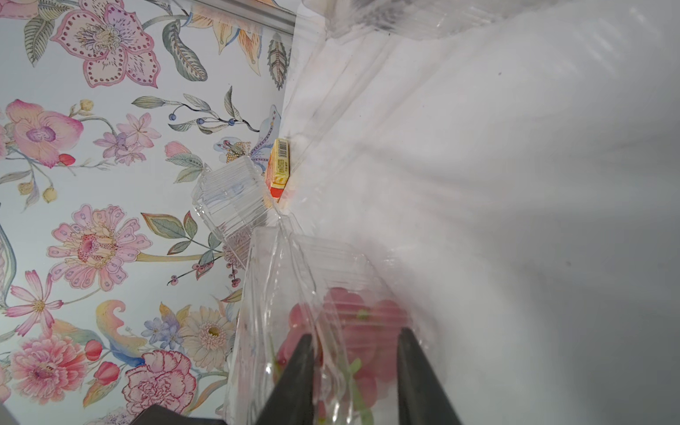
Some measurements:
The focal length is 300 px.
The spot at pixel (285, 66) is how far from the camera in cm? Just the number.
61.4
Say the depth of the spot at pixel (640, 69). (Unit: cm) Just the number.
7.1
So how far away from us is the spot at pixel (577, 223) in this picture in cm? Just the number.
8.5
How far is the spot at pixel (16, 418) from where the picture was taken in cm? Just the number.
57.7
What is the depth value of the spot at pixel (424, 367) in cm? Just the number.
7.9
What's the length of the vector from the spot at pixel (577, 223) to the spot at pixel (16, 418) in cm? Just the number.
87.5
